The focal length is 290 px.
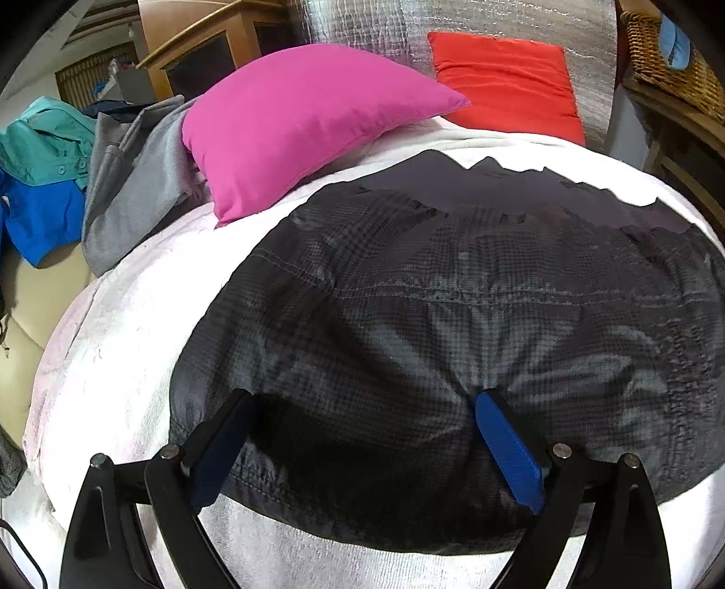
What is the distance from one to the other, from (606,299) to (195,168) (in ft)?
1.85

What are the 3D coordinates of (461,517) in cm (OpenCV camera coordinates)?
(3.4, 7.6, 7.1)

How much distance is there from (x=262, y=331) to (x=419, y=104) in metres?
0.37

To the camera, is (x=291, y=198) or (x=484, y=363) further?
(x=291, y=198)

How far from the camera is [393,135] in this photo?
403 mm

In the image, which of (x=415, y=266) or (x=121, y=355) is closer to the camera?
(x=415, y=266)

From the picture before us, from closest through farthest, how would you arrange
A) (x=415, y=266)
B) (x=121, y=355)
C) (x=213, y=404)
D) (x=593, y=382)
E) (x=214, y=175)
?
(x=593, y=382), (x=213, y=404), (x=415, y=266), (x=121, y=355), (x=214, y=175)

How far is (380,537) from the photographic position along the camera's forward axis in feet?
0.24

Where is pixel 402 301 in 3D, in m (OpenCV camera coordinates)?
(0.019, 0.003, 0.133)

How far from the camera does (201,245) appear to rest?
1.017ft

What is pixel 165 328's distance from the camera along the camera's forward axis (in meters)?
0.23

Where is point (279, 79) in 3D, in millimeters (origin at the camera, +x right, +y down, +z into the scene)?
(-123, -325, 323)

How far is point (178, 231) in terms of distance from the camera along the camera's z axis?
37.4 centimetres

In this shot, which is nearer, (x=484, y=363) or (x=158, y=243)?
(x=484, y=363)

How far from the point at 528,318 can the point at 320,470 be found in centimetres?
10.1

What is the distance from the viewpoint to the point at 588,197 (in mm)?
198

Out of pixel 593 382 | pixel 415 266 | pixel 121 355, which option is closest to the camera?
pixel 593 382

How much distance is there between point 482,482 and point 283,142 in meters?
0.36

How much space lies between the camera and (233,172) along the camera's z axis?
1.009ft

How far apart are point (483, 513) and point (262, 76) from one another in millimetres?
538

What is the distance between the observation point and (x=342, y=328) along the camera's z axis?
13.6cm

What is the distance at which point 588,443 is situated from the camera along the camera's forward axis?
6.7cm

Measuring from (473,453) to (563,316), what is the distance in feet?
0.22
